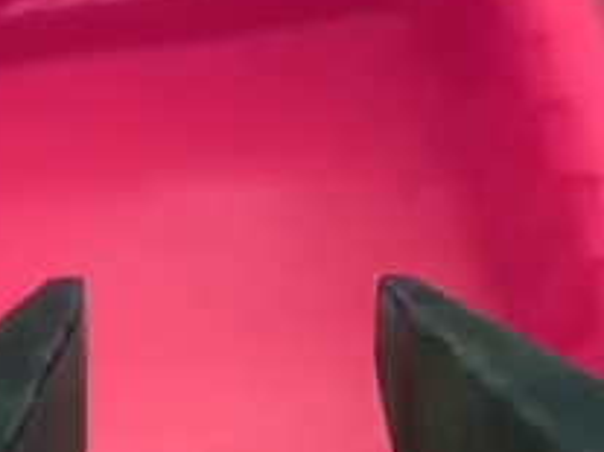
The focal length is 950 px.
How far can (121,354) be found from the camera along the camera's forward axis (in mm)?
520

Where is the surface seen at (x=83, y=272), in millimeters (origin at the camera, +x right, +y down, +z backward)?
(-128, 27, -541)

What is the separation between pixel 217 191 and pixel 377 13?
0.512 ft

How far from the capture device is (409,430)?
3.95 inches

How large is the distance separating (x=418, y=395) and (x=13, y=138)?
0.525 meters

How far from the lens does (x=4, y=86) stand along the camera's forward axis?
0.596 meters

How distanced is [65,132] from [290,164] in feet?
0.470

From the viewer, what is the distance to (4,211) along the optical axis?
0.558 metres

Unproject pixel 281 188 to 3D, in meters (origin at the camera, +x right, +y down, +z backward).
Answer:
(-0.014, -0.023, -0.562)

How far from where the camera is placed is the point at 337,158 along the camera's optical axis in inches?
22.36

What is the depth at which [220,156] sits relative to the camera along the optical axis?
57.2 centimetres

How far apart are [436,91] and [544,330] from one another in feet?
0.612

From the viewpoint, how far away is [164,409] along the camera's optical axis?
50.7cm

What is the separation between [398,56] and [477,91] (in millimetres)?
120

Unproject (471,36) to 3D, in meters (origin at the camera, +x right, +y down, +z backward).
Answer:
(0.082, -0.095, -0.481)

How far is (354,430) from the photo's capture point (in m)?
0.500

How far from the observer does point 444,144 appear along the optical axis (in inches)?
22.19

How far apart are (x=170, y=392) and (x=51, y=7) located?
242 millimetres
